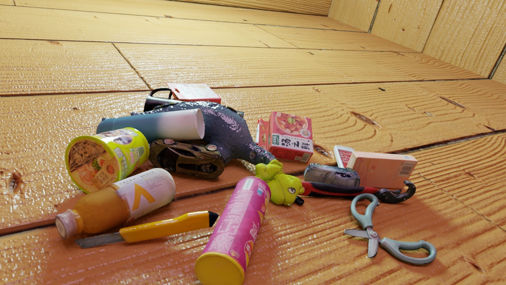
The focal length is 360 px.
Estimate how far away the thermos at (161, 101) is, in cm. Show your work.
Edge pixels: (144, 106), (243, 112)
Real span across the view ≈ 25.0 cm
Apparent span = √((243 − 144)² + (112 − 106)²) = 99 px
Depth = focal length × real span ÷ apparent span = 360 × 25.0 ÷ 99 = 90.9 cm
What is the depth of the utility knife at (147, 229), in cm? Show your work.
Edge pixels: (78, 245), (218, 216)
Real span across the view ≈ 22.2 cm
Apparent span = √((218 − 78)² + (245 − 216)²) = 143 px
Depth = focal length × real span ÷ apparent span = 360 × 22.2 ÷ 143 = 55.9 cm
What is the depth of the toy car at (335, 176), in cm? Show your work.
Edge pixels: (304, 171), (360, 179)
Real span across the view ≈ 12.1 cm
Apparent span = √((360 − 304)² + (179 − 171)²) = 57 px
Depth = focal length × real span ÷ apparent span = 360 × 12.1 ÷ 57 = 76.4 cm
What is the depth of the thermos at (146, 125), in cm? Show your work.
Edge pixels: (96, 131), (204, 123)
Real span across the view ≈ 22.6 cm
Apparent span = √((204 − 96)² + (131 − 123)²) = 108 px
Depth = focal length × real span ÷ apparent span = 360 × 22.6 ÷ 108 = 75.3 cm
